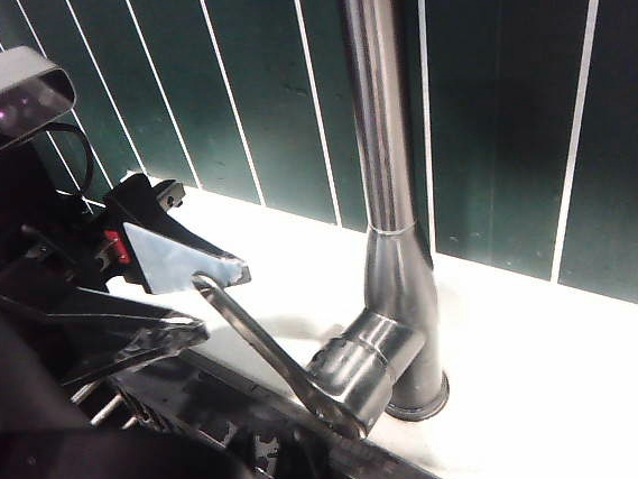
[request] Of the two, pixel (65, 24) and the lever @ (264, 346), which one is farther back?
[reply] pixel (65, 24)
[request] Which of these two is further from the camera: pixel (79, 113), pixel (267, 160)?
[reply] pixel (79, 113)
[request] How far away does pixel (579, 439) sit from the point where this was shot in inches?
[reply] 11.5 inches
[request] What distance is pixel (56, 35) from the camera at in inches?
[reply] 17.9 inches
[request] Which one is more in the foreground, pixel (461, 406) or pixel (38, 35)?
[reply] pixel (461, 406)
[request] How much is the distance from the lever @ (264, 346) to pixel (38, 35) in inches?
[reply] 15.9 inches
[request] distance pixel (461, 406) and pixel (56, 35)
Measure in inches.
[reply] 17.7 inches
